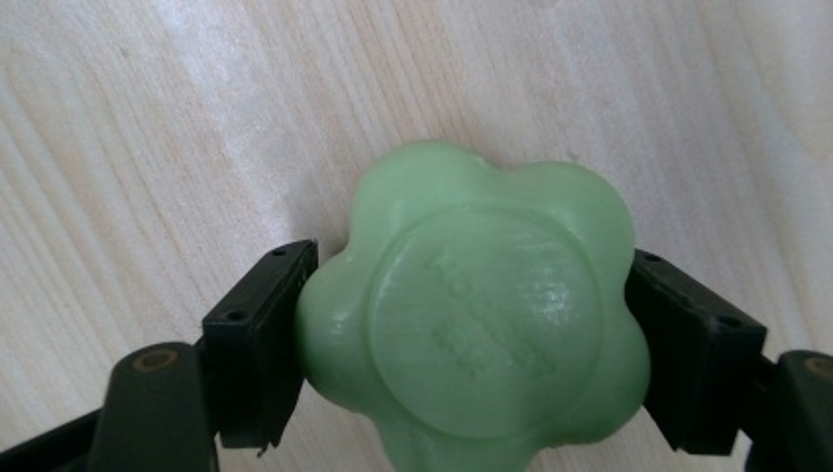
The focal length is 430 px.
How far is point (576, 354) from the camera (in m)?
0.065
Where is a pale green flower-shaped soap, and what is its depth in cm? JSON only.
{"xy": [470, 335], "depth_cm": 6.4}
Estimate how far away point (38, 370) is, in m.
0.116
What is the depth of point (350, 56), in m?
0.097
